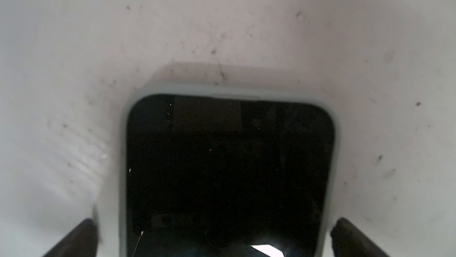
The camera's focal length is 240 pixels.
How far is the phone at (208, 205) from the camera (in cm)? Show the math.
Actual size ≈ 7.4 cm
Opposite edges: (125, 202), (323, 210)
Size in pixels = √((323 - 125)² + (210 - 202)²) = 198 px
Depth = focal length · actual size / size in pixels = 240 · 7.4 / 198 = 9.0 cm
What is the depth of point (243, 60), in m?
0.087
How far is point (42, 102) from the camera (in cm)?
8.7
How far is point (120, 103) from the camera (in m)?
0.088
